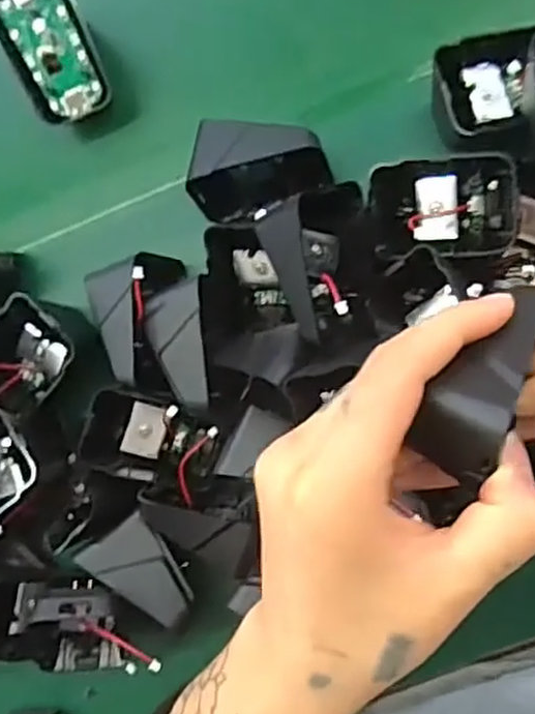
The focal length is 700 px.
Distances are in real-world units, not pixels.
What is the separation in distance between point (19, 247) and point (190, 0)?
17.1cm

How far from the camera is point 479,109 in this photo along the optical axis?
1.122ft

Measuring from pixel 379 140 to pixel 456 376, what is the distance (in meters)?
0.206

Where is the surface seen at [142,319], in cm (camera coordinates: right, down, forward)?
(-5.9, -1.7, 35.7)

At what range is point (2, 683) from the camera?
416 millimetres

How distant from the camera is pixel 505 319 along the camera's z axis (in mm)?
209

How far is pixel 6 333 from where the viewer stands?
395 millimetres

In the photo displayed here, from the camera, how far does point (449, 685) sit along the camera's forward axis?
381 mm

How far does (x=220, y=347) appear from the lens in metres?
0.355

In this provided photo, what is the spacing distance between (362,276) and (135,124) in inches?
7.09

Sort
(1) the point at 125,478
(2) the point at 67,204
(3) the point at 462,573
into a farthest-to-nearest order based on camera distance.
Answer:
(2) the point at 67,204
(1) the point at 125,478
(3) the point at 462,573

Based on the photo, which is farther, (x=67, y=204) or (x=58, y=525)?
(x=67, y=204)

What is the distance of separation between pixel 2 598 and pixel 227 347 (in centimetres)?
17.0

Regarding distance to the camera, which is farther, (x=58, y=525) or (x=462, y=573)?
(x=58, y=525)

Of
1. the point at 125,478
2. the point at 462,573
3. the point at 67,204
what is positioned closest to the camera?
the point at 462,573

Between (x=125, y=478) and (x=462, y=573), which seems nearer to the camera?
(x=462, y=573)

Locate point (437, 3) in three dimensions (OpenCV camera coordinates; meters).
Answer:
(0.095, -0.193, 0.391)

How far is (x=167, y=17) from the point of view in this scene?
42.6 cm

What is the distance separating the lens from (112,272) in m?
0.382

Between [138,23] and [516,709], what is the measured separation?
421mm

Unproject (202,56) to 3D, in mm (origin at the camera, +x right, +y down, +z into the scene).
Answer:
(-34, -172, 429)

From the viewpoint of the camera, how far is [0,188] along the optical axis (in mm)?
439

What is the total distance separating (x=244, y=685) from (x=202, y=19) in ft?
1.179
